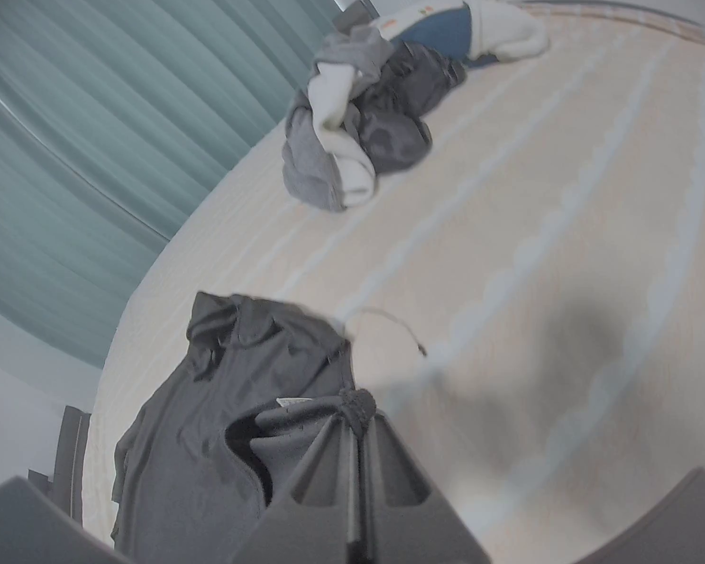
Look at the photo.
### How far away does the spot at pixel (383, 352) sit from the point where this was shot?
(a) 15.2 centimeters
(b) 9.5 centimeters
(a)

### How far is the spot at pixel (405, 104) from where the picture was taken?
(a) 18.3 centimeters
(b) 27.4 centimeters
(c) 12.2 centimeters
(b)

### Give me the range from the camera to the spot at pixel (523, 187).
(a) 15.1 centimeters
(b) 10.4 centimeters
(c) 7.1 centimeters
(d) 4.9 centimeters
(a)

### How far does the spot at pixel (383, 352) sit from the spot at pixel (500, 422)?
(a) 7.8 centimeters
(b) 16.1 centimeters
(a)

### Compared with the spot at pixel (202, 139), is the spot at pixel (553, 248) closer to the camera?
(a) No
(b) Yes
(b)

### How much distance separates the camera from the spot at pixel (500, 422)?
(a) 9.7 centimeters
(b) 6.7 centimeters
(c) 14.0 centimeters
(a)

### Would the spot at pixel (193, 483) be more than 10 centimeters from the camera in this shot?
(a) No
(b) Yes
(b)

